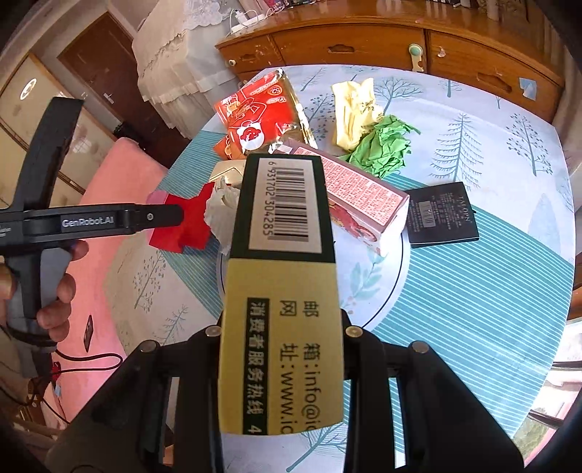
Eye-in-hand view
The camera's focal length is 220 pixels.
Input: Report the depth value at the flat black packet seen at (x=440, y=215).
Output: Around 0.166 m
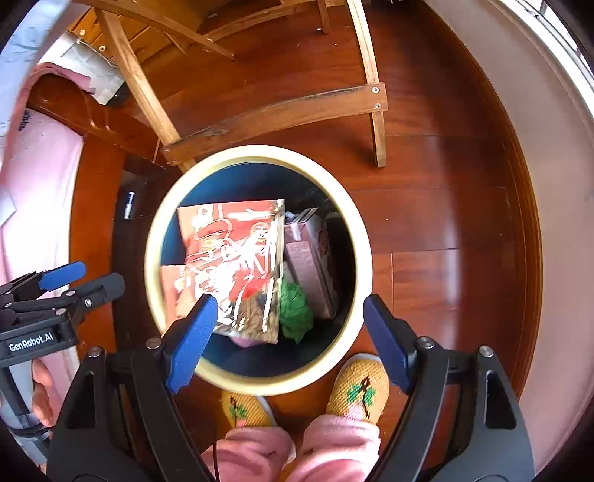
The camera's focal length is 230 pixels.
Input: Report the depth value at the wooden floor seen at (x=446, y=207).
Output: Around 0.383 m
